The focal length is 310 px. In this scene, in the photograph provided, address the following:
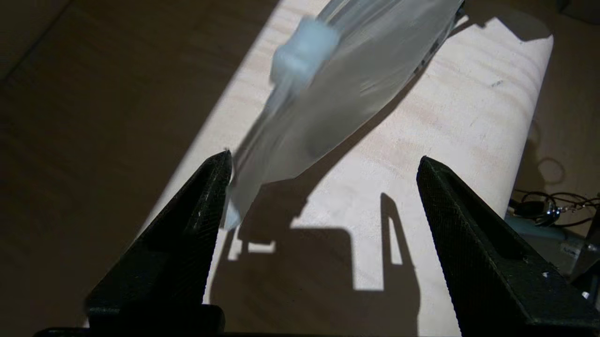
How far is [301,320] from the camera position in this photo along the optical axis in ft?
0.57

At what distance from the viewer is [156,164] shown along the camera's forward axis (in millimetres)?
200

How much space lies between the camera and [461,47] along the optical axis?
223 mm

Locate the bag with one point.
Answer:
[328, 103]

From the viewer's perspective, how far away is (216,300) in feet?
0.58

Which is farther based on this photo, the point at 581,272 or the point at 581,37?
the point at 581,37

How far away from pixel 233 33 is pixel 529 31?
0.22 metres

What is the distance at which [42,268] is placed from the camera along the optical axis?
0.599 feet

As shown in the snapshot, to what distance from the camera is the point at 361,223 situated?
189mm

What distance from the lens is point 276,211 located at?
0.19m

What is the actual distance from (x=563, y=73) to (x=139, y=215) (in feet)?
4.43

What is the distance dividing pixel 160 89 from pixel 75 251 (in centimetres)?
11.9

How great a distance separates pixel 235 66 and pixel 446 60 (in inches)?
6.05

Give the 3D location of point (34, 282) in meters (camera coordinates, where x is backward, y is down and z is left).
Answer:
(-0.180, 0.064, 0.160)

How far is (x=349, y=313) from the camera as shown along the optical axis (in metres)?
0.18

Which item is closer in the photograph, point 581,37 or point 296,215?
point 296,215

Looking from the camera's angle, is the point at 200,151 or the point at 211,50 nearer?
the point at 200,151

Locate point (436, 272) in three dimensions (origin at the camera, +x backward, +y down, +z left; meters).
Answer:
(-0.182, 0.059, -0.081)
